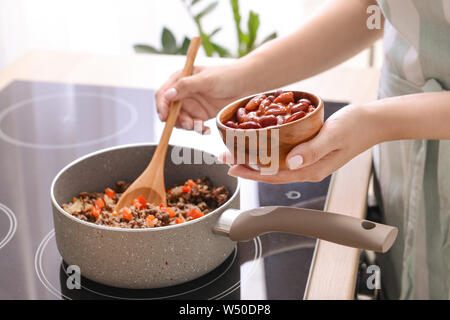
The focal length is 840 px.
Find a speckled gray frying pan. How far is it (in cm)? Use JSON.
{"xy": [186, 237], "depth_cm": 85.0}
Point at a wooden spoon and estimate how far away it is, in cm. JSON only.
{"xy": [155, 167], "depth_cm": 100.2}
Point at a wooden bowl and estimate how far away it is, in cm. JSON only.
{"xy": [271, 137], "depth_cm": 82.3}
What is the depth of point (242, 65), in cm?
109.8
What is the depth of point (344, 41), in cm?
112.3
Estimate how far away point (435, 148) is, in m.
1.05
